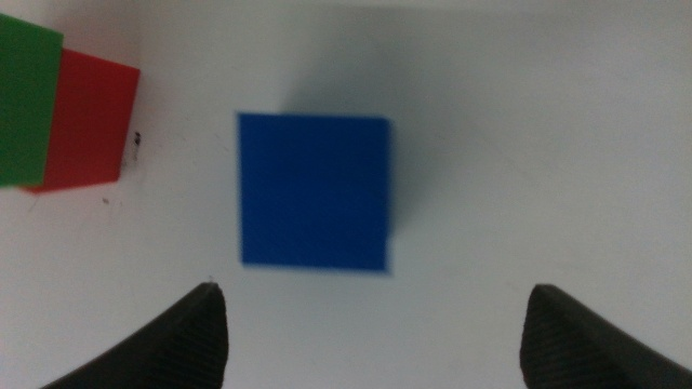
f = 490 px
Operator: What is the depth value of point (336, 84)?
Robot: 207 millimetres
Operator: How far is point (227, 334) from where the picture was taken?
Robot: 126 millimetres
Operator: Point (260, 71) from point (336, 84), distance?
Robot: 33 millimetres
